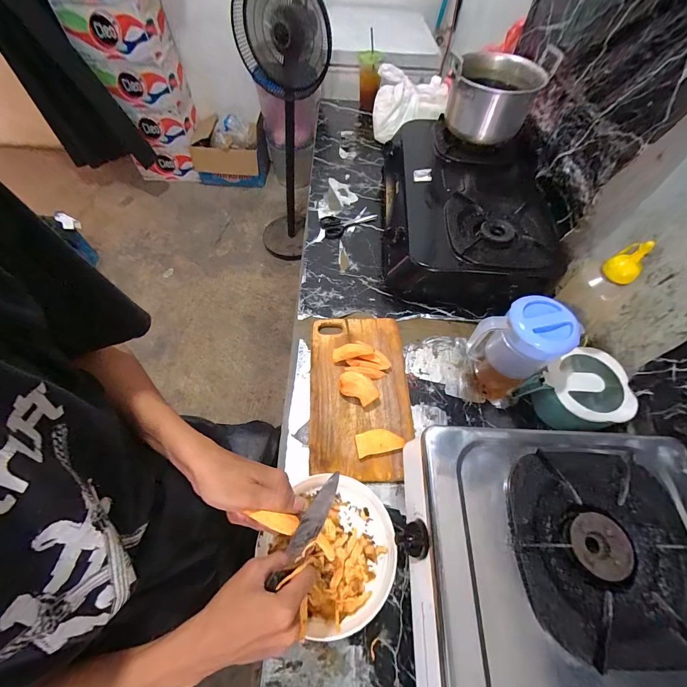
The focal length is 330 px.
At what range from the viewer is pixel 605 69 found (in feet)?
2.018

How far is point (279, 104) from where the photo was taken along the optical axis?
153.7 centimetres

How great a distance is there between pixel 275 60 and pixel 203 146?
2.940ft

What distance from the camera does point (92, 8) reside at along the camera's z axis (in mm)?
1271

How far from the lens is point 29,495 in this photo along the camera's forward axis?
220 mm

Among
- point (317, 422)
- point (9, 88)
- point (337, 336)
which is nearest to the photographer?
point (317, 422)

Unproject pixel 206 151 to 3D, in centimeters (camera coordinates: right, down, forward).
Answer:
(-75.4, -105.7, 179.5)

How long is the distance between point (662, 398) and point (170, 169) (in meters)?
2.275

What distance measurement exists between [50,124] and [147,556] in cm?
209.9

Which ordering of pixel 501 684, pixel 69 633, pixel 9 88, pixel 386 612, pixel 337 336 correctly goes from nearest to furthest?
pixel 69 633
pixel 501 684
pixel 386 612
pixel 337 336
pixel 9 88

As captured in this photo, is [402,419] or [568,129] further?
[568,129]

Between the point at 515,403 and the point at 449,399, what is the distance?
124 millimetres

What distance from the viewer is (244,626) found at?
0.964ft

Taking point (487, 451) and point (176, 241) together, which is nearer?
point (487, 451)

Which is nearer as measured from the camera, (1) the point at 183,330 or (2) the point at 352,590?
(2) the point at 352,590

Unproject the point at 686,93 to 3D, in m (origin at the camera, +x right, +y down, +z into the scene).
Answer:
(0.496, -0.362, 0.471)

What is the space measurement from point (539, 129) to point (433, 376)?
69.6 centimetres

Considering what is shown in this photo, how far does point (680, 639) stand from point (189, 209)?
7.311ft

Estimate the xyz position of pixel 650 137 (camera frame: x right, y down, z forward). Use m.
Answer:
(0.473, -0.317, 0.501)

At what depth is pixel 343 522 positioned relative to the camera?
0.499m

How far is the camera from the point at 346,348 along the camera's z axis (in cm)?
60.6

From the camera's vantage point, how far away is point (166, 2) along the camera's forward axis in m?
1.512

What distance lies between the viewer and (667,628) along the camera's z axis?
35.4 cm
